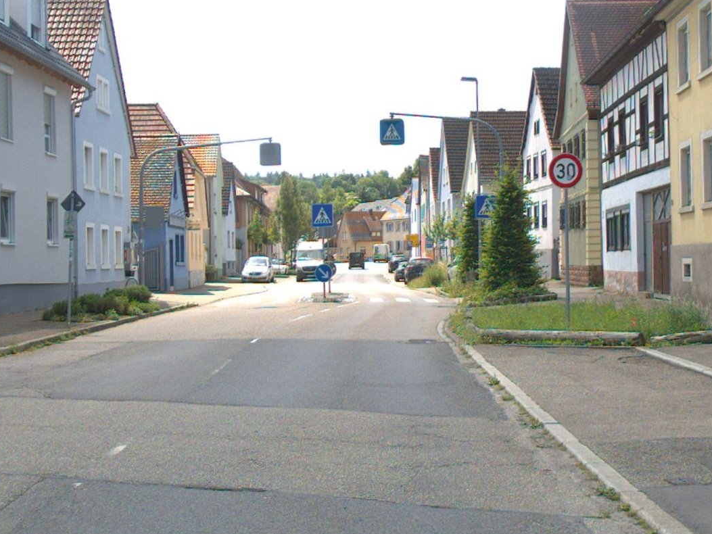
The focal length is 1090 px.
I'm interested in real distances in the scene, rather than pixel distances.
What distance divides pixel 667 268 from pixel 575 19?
18140 millimetres

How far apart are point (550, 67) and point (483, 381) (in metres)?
44.9

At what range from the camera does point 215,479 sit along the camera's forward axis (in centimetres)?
759

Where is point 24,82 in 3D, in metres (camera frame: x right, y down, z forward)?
(-8.95, -4.75, 29.57)

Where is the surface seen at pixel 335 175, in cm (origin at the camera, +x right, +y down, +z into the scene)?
(-71, -298, 3731)

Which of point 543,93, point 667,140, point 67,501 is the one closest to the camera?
point 67,501

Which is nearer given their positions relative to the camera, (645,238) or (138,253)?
(645,238)

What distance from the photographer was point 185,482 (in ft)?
24.8

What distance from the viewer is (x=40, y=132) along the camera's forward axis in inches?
1209

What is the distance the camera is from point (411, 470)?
7845 mm

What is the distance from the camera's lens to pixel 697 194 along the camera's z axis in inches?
1017

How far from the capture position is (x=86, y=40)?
3634 cm

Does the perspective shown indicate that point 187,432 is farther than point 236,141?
No

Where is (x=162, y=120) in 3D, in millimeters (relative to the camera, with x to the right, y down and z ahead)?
(-10294, -7437, 58229)

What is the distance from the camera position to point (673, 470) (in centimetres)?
765

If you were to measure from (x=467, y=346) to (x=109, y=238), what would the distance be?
22.9m

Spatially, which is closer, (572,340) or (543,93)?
(572,340)

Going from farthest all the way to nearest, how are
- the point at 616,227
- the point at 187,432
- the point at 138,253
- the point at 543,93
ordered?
1. the point at 543,93
2. the point at 138,253
3. the point at 616,227
4. the point at 187,432

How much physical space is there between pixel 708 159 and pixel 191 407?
57.4ft

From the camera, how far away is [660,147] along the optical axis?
29.5 m

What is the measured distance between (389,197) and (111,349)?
19501 millimetres

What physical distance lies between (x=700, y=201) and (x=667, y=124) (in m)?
3.69

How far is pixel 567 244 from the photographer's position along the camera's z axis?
4769 centimetres
